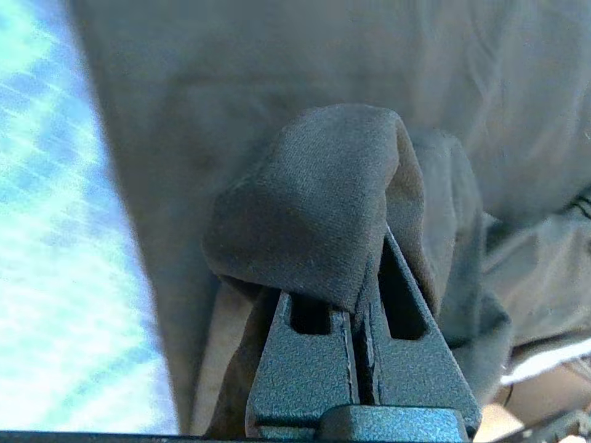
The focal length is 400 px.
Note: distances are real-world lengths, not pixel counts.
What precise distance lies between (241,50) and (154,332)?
0.433 feet

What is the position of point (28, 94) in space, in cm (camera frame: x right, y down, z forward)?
(-9.2, -4.4, 14.1)

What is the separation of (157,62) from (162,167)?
0.133 ft

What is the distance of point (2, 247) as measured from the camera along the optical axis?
15.1cm

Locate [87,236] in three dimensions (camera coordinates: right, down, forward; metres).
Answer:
(-0.083, 0.006, 0.163)

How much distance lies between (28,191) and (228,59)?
0.302 ft

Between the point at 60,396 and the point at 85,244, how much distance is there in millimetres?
72

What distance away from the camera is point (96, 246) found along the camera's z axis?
166 millimetres

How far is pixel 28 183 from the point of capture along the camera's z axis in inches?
5.84

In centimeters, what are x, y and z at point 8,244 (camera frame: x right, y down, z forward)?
(-10.7, 0.9, 15.2)

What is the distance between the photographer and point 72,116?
0.488 ft

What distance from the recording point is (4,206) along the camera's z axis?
147 mm

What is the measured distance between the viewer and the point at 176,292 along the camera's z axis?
0.187 metres

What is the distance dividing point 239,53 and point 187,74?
2.4 centimetres

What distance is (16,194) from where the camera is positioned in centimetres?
14.8

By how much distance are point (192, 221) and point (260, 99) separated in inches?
2.47

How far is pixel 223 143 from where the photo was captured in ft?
0.588

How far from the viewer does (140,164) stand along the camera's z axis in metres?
0.165
